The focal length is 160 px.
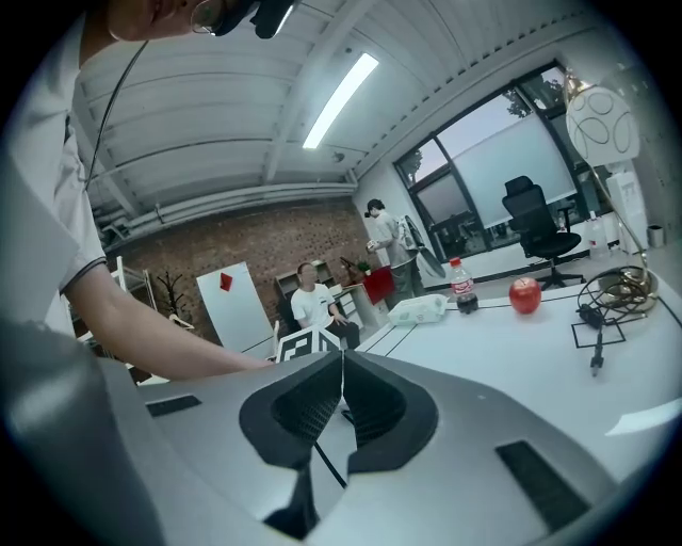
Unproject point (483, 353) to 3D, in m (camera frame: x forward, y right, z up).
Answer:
(0.232, 0.273, -0.155)

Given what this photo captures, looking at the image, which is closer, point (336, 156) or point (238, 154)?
point (238, 154)

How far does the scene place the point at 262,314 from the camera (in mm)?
1534

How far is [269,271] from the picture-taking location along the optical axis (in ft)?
7.333

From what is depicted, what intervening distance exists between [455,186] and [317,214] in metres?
2.470

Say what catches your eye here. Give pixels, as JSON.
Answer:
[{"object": "wire coil", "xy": [618, 287]}]

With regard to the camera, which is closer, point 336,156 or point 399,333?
point 399,333

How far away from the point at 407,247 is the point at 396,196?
5.182 feet

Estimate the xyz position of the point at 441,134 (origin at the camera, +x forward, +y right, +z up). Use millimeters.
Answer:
(1912, 1647, 2278)

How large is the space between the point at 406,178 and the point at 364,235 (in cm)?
142.1

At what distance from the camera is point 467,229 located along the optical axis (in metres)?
2.230

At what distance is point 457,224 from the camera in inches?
91.58

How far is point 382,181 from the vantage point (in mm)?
2875

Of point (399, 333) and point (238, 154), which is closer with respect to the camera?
point (399, 333)

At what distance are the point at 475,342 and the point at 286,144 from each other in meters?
2.618

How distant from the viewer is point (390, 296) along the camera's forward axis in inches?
104.60

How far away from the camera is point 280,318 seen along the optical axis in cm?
218.3

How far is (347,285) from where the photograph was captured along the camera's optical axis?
291.2 cm
